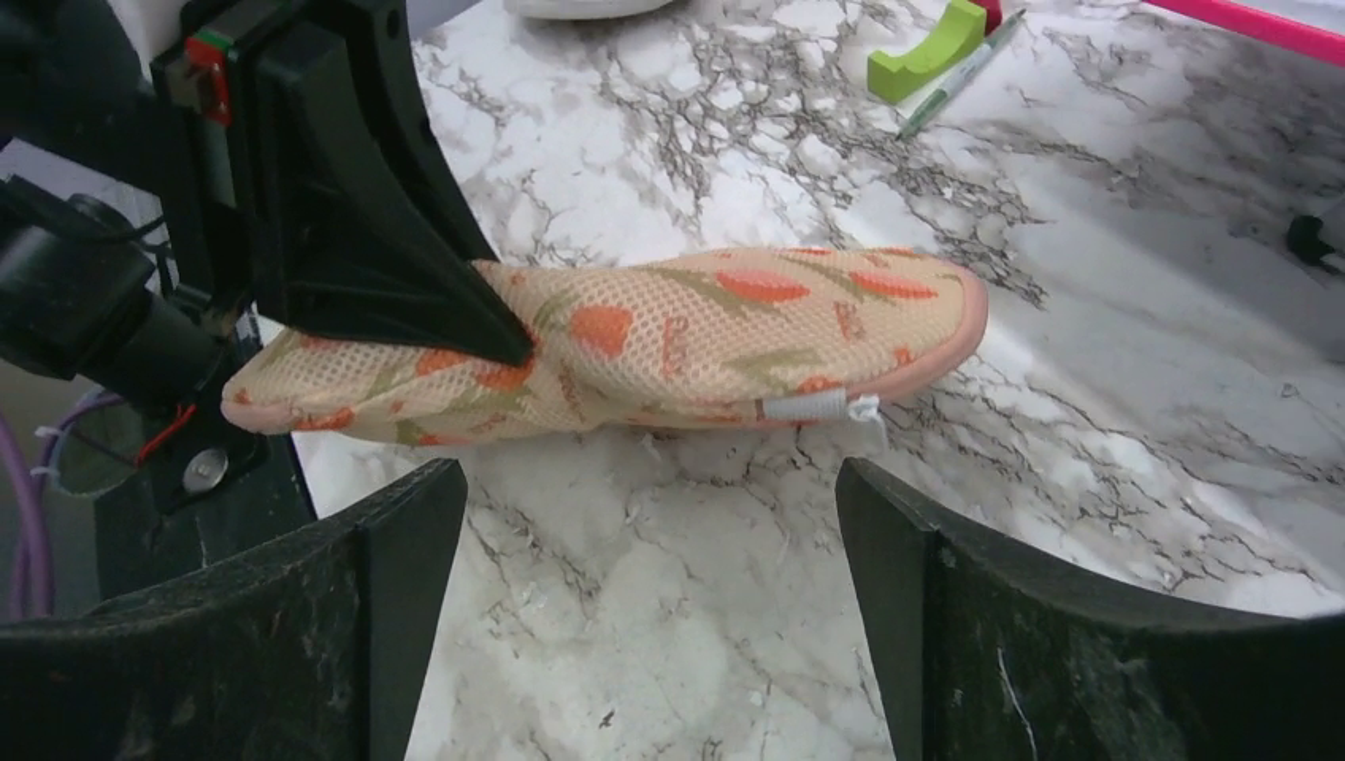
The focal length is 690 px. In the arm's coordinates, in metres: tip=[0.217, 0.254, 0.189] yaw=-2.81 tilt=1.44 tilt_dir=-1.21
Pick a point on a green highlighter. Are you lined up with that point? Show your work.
Green highlighter: pixel (977, 59)
Where the gripper would land, going straight down: (752, 641)
Offset right in the picture ≈ 0.169 m
Offset up in the picture ≈ 0.335 m
Picture right, in the arm's axes = (cos(yaw), sin(yaw)) = (cos(-2.81), sin(-2.81)) = (-0.946, -0.326)
Picture up, in the arm's axes = (-sin(yaw), cos(yaw)) = (0.326, -0.946)
Move = offset right × picture right + offset up × picture up = 0.169 × (-0.946, -0.326) + 0.335 × (0.326, -0.946) = (-0.051, -0.372) m
Goal = tip + move = (0.217, 0.254) + (-0.051, -0.372) = (0.166, -0.118) m
Distance to move = √((-0.051)² + (-0.372)²) = 0.375 m
Lined up (within 0.02 m)? 0.375 ≥ 0.02, so no
